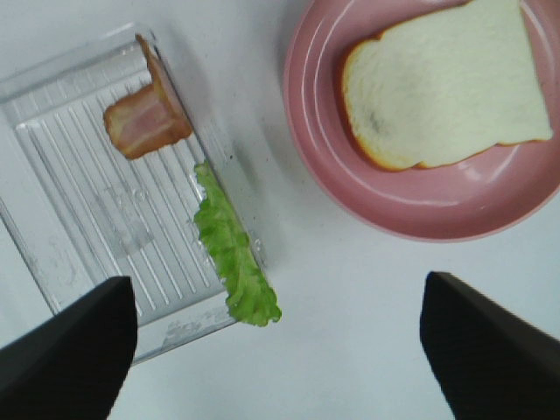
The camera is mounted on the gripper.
Along the viewing direction, how far away is the surface at (381, 372)? Tell me briefly.
About 33.8 centimeters.
Please compute the straight-line distance between the surface at (374, 46) and the surface at (100, 155). Tell me briefly.
Close to 20.5 centimeters.
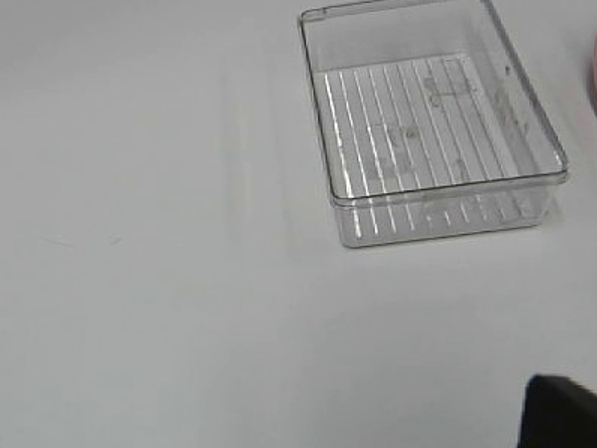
Along the viewing direction, how far away is the surface at (258, 360)? Tell me briefly.
About 40.5 centimeters.
Please compute the straight-line distance between the surface at (14, 83) and the surface at (443, 156). Tell me briefly.
Close to 33.8 centimeters.
